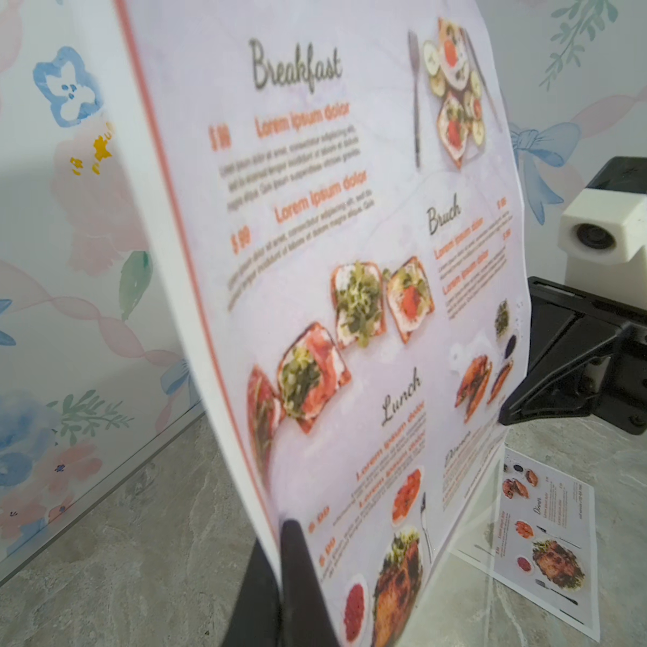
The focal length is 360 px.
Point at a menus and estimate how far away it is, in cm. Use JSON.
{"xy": [545, 537], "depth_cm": 49.4}
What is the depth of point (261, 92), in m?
0.078
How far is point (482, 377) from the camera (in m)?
0.184
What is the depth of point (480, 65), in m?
0.164
